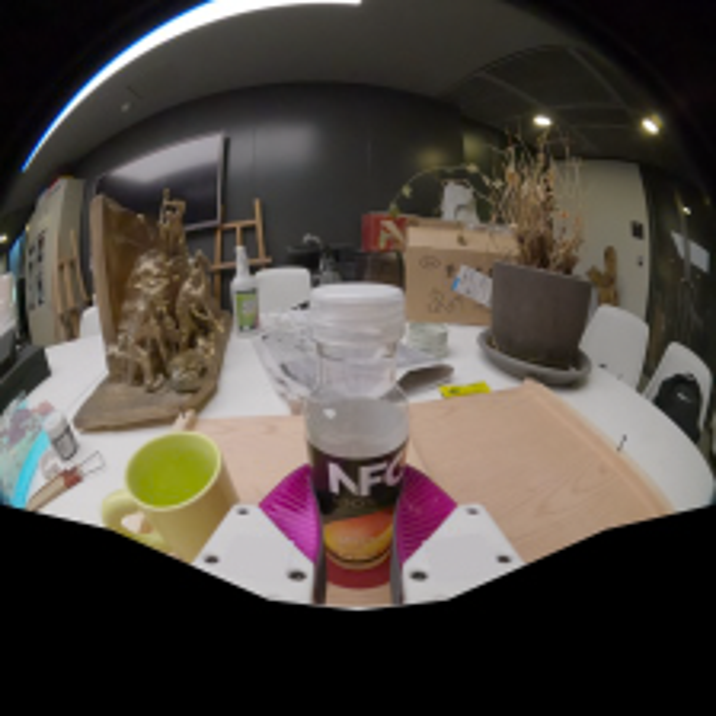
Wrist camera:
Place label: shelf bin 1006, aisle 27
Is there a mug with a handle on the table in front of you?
Yes, there is.

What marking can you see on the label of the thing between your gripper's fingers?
It has large white letters reading "NFC" above a picture of an orange-coloured fruit.

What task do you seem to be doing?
Gripping a bottle to move it

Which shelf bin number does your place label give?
Bin 1006

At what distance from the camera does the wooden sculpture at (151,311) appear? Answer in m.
0.335 m

